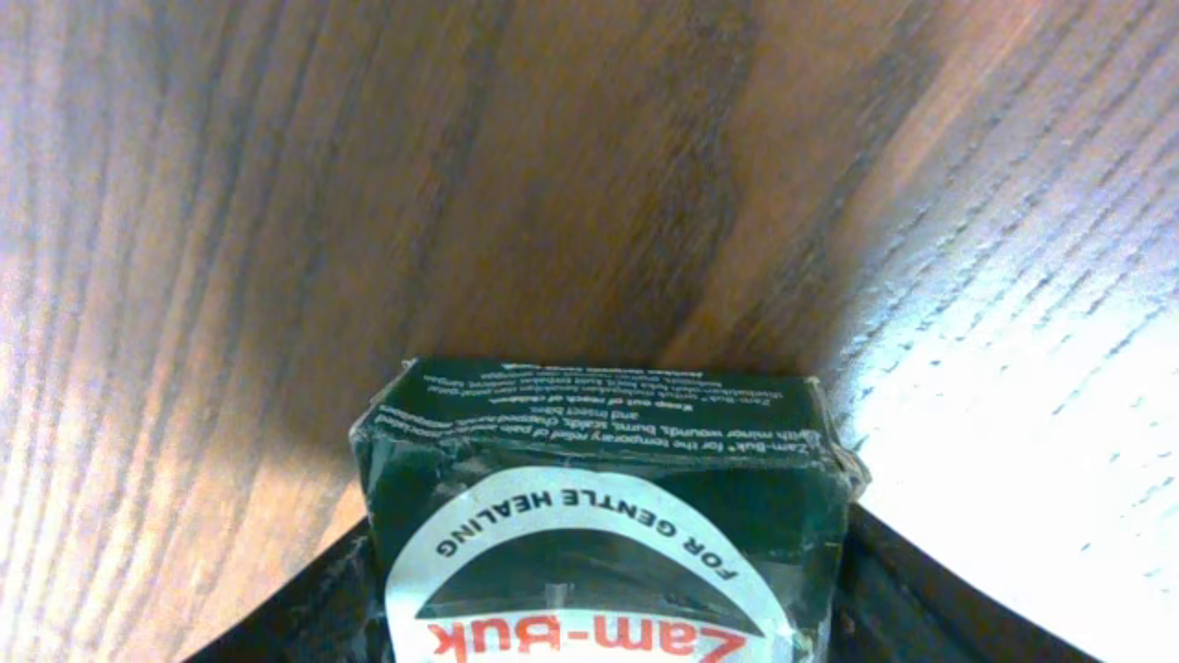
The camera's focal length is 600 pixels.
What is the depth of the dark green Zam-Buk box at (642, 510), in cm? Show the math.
Real span ~ 5.9 cm
Edge pixels: (369, 510), (850, 510)
Apparent span = 850 - 369 = 481 px
Distance = focal length * real span / apparent span = 600 * 5.9 / 481 = 7.4 cm
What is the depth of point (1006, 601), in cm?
9.6
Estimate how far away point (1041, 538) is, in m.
0.091
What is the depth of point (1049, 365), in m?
0.082
